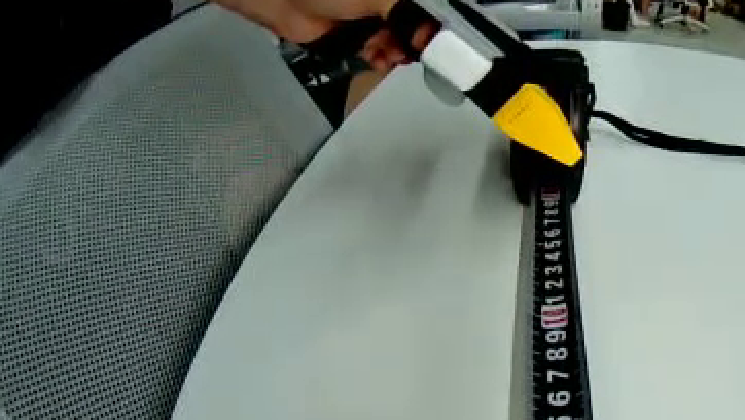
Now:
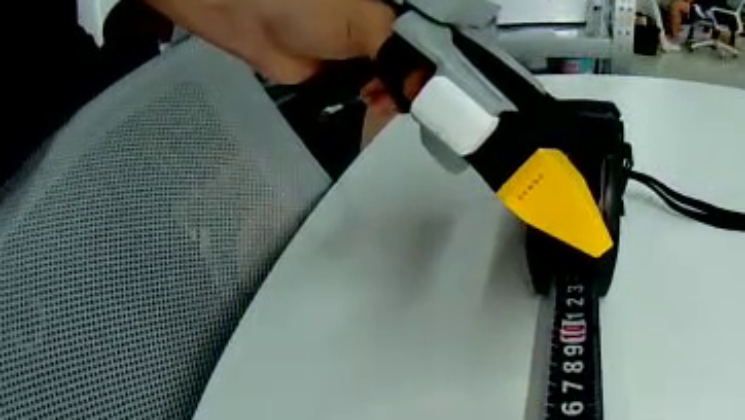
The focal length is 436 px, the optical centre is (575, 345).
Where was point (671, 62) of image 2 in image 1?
[641, 35]
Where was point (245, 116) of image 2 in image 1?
[254, 76]
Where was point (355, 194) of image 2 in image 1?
[356, 135]
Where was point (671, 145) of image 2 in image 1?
[638, 95]
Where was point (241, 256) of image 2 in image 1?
[251, 195]
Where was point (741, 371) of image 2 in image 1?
[689, 252]
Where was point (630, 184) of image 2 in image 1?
[594, 120]
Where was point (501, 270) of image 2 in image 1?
[485, 194]
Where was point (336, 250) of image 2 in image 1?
[340, 182]
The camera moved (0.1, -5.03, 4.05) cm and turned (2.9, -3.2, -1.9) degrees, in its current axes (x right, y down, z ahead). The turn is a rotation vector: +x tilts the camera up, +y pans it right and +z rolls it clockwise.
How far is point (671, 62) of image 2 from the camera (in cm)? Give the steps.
Same point in image 1: (641, 35)
Lens distortion: too large to triangulate
Estimated depth: about 318.9 cm
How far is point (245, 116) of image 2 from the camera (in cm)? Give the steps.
Same point in image 1: (254, 76)
Lens distortion: too large to triangulate
Estimated depth: about 23.1 cm
